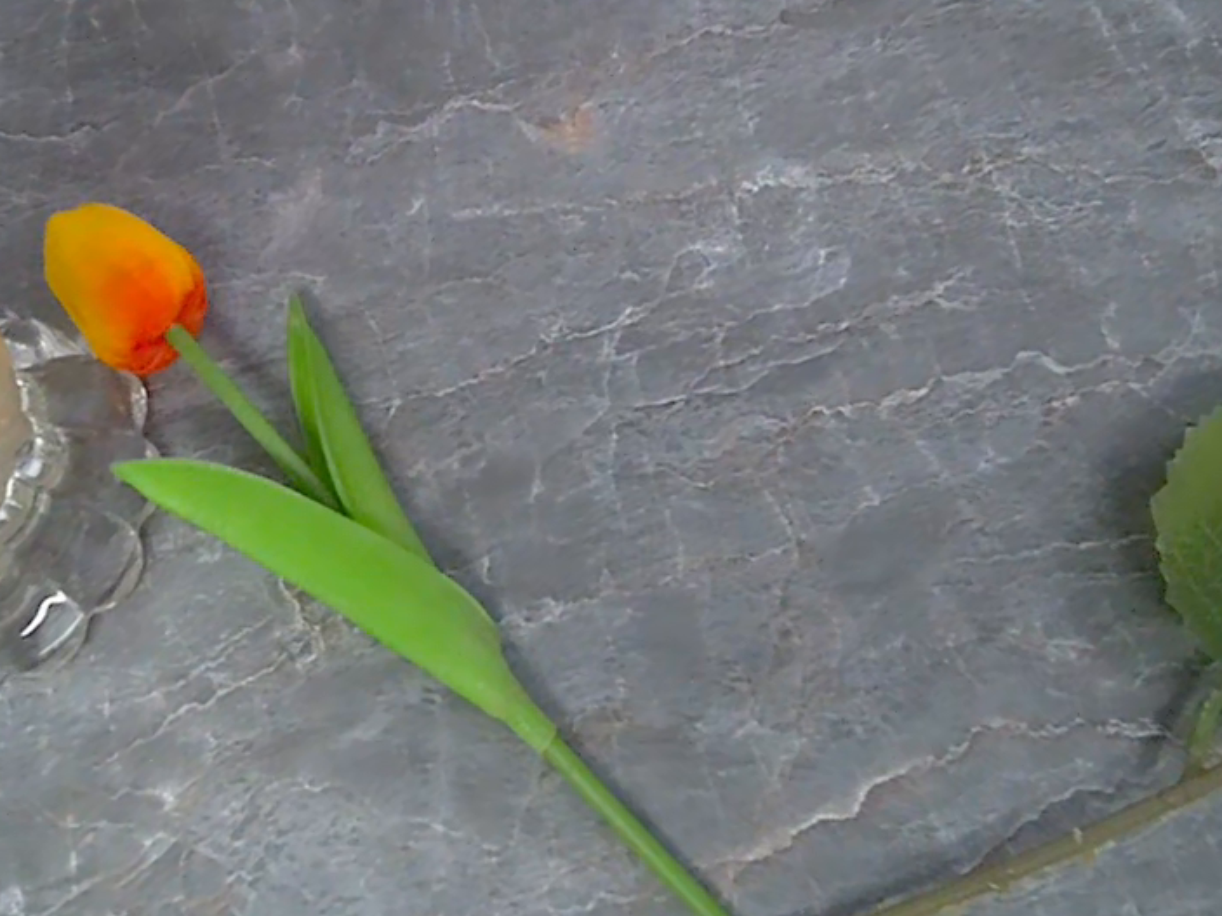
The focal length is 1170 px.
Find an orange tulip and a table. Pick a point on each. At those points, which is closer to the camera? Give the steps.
Orange tulip: pixel (122, 284), depth ≈ 27.9 cm
Table: pixel (949, 80), depth ≈ 32.1 cm
Depths: 27.9 < 32.1
Closer: orange tulip
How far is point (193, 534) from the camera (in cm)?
28.8
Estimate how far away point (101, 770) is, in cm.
26.9
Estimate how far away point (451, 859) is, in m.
0.260
